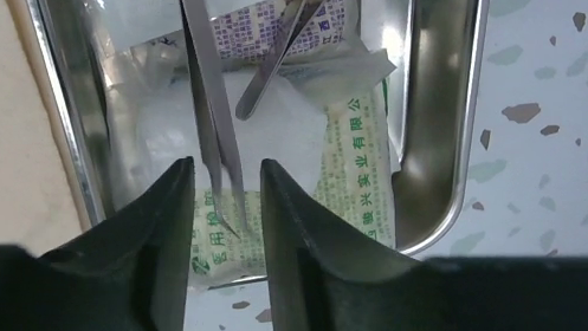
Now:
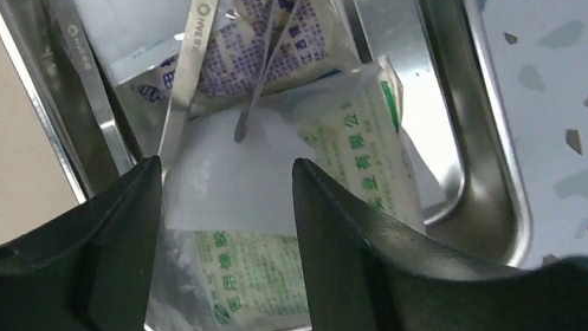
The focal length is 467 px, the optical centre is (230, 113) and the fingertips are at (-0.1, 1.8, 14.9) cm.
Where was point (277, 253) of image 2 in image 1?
[257, 211]
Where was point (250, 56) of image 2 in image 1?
[276, 27]
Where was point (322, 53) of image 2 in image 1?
[340, 37]
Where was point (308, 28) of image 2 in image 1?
[333, 11]
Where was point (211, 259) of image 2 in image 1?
[198, 216]
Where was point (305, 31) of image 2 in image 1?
[331, 13]
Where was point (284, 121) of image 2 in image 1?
[298, 93]
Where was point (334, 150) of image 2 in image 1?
[335, 129]
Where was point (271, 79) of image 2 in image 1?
[291, 53]
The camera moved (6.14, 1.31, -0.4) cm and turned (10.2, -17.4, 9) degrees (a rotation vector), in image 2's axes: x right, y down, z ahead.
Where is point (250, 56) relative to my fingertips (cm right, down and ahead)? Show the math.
Same point in image 1: (276, 27)
Lens distortion: small
Without the rotation = (276, 27) rotated by (-10.2, 17.4, -9) degrees = (417, 90)
Disparity in x = 417 - 250 = 167 px
Pixels from centre = 417 - 230 = 187 px
Depth = (focal length * move right - pixels from centre * move ahead) / disparity = (467 * 6.14 - 187 * (-0.4)) / 167 = (2867.38 - (-74.8)) / 167 = 2942.18 / 167 = 17.6 cm
Right of the camera = (x - centre x) * depth / focal length = (250 - 230) * 17.6 / 467 = 0.8 cm
Down from the camera = (y - centre y) * depth / focal length = (56 - 113) * 17.6 / 467 = -2.1 cm
From the fingertips = (right, down, depth) - fingertips = (0.8, -2.1, 17.6) - (-0.1, 1.8, 14.9) = (0.9, -3.9, 2.7) cm
Between the fingers? no
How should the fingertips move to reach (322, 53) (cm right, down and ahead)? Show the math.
Same point in image 1: (340, 37)
Lens distortion: small
Without the rotation = (340, 37) rotated by (-10.2, 17.4, -9) degrees = (494, 87)
Disparity in x = 494 - 322 = 172 px
Pixels from centre = 494 - 230 = 264 px
Depth = (focal length * move right - pixels from centre * move ahead) / disparity = (467 * 6.14 - 264 * (-0.4)) / 172 = (2867.38 - (-105.6)) / 172 = 2972.98 / 172 = 17.3 cm
Right of the camera = (x - centre x) * depth / focal length = (322 - 230) * 17.3 / 467 = 3.4 cm
Down from the camera = (y - centre y) * depth / focal length = (53 - 113) * 17.3 / 467 = -2.2 cm
From the fingertips = (right, down, depth) - fingertips = (3.4, -2.2, 17.3) - (-0.1, 1.8, 14.9) = (3.5, -4.0, 2.4) cm
Between the fingers? no
